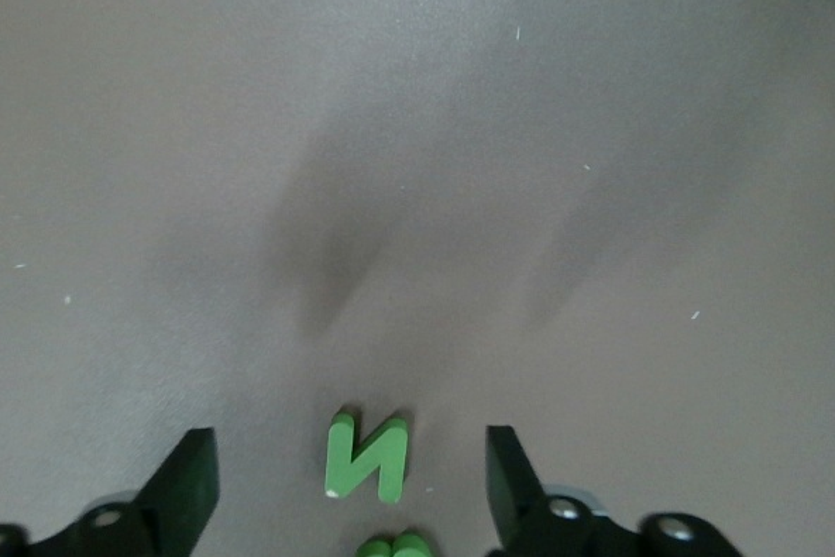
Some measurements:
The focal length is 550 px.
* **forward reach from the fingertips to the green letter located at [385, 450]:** 43 millimetres
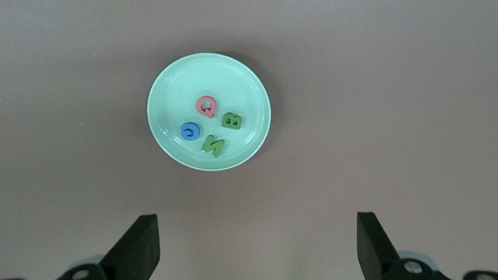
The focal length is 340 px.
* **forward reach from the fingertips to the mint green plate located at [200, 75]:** 392 millimetres
